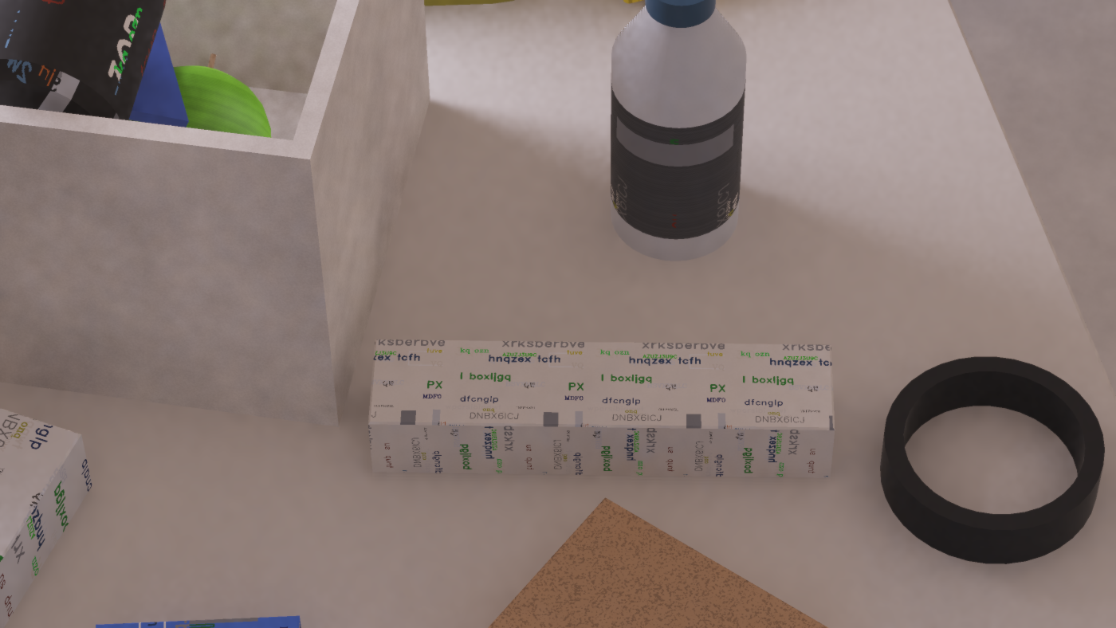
How far is the spot at pixel x=49, y=251 away from the spot at pixel x=546, y=481?
[1] 0.50 meters
[2] 0.11 meters
[3] 0.23 meters
[3]
Tell me the distance from the viewpoint to the spot at pixel x=522, y=20.
[1] 1.48 meters
[2] 0.68 meters
[1]
From the camera, how far is the spot at pixel x=9, y=614?
[1] 0.68 meters
[2] 4.26 meters
[3] 2.31 meters
[4] 1.25 meters
[4]
The spot at pixel x=49, y=251 — depth?
[1] 0.69 meters
[2] 1.26 meters
[2]
Determine the distance from the spot at pixel x=9, y=614 to the spot at pixel x=359, y=373.
[1] 0.29 meters
[2] 0.19 meters
[3] 0.44 meters
[4] 0.68 meters
[2]
distance camera the spot at pixel x=1108, y=372
[1] 3.42 meters
[2] 2.27 meters
[3] 1.50 meters
[4] 1.00 meters
[2]
is the spot at pixel x=359, y=373 closer than 0.9 meters to the camera
[1] No
[2] Yes
[1]
If you stretched a string from the spot at pixel x=1108, y=372 straight to the spot at pixel x=522, y=20, how long would it be?
[1] 0.92 meters
[2] 1.38 meters
[3] 0.61 meters
[4] 0.41 meters
[1]
